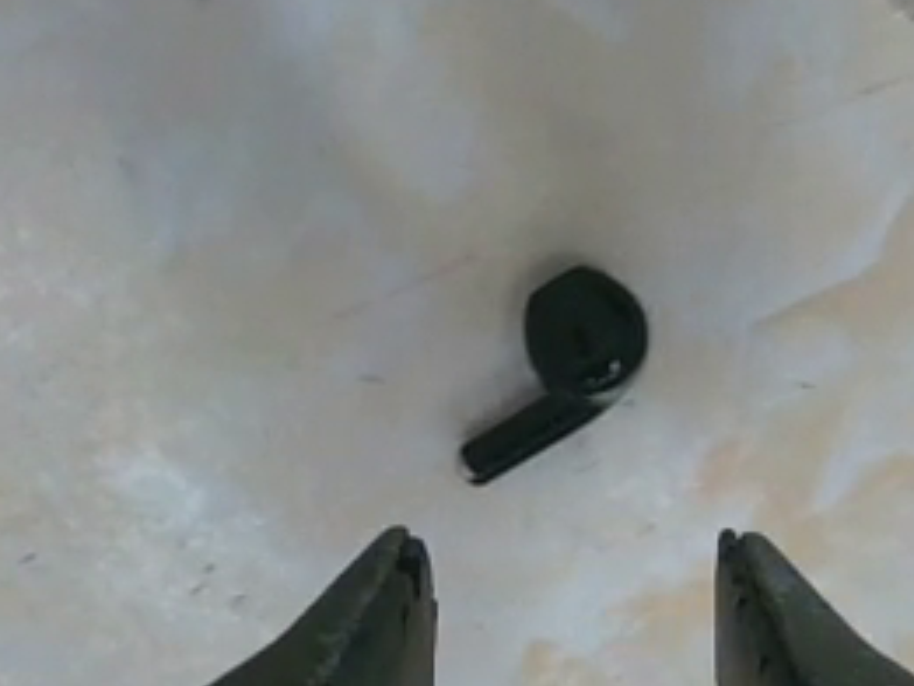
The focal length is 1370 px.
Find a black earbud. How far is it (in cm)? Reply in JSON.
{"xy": [586, 320], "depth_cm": 17.1}
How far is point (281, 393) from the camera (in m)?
0.18
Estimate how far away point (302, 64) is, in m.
0.16
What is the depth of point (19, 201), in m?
0.17
